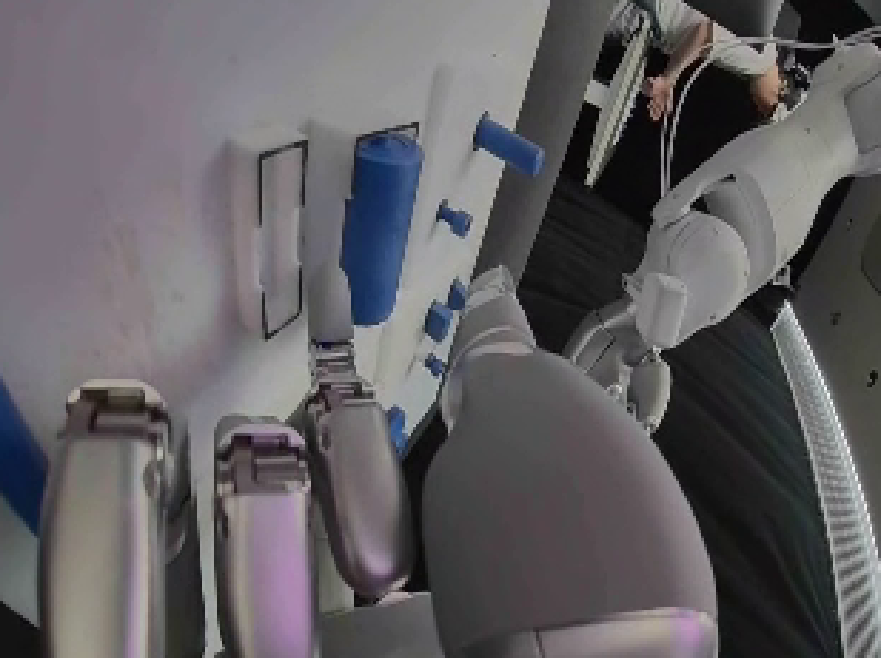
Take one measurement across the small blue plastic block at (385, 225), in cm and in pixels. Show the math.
Real span ≈ 2.2 cm
Opposite edges: (346, 220), (408, 229)
Span in pixels = √((408 − 346)² + (229 − 220)²) = 63 px
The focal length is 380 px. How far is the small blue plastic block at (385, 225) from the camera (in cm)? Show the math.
Depth = focal length × real span / span in pixels = 380 × 2.2 / 63 = 13.3 cm
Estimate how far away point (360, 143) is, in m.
0.112
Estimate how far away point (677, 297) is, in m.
0.252
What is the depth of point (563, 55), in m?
0.328
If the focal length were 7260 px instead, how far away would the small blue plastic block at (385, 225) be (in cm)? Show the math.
Depth = focal length × real span / span in pixels = 7260 × 2.2 / 63 = 253.5 cm
